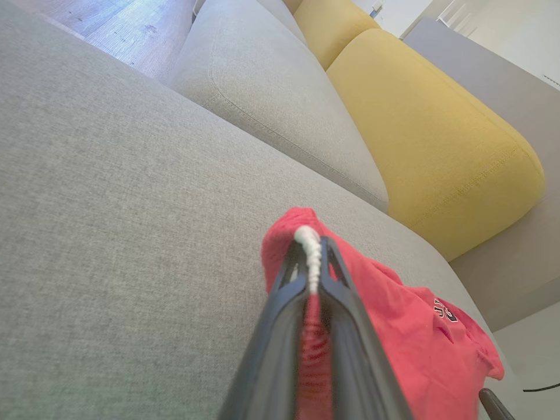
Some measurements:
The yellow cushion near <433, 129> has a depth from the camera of 0.787 m.
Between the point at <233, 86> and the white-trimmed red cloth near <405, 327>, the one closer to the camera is the white-trimmed red cloth near <405, 327>.
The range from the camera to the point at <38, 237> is 0.141 m.
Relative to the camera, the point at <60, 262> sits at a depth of 0.139 m.
